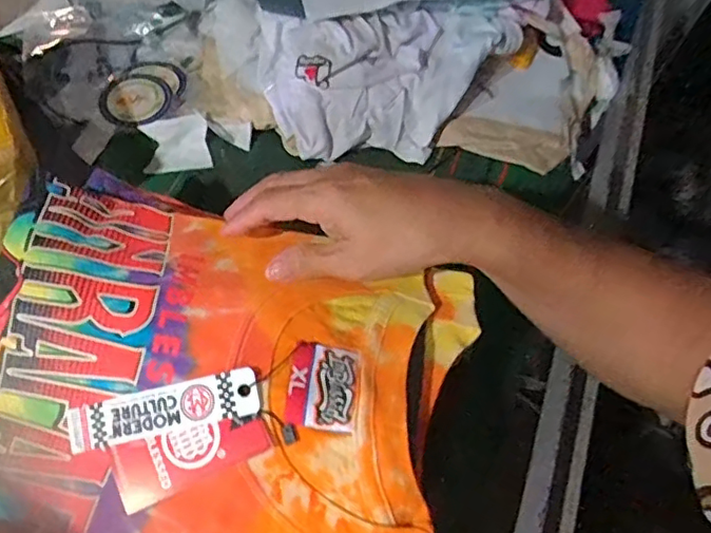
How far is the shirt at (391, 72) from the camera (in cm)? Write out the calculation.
Endpoints: (259, 63), (517, 50)
True size ≈ 24.5 cm
Size in pixels = √((517 - 259)² + (63 - 50)²) = 258 px
Focal length ≈ 600 px
Distance = focal length · true size / size in pixels = 600 · 24.5 / 258 = 57.0 cm
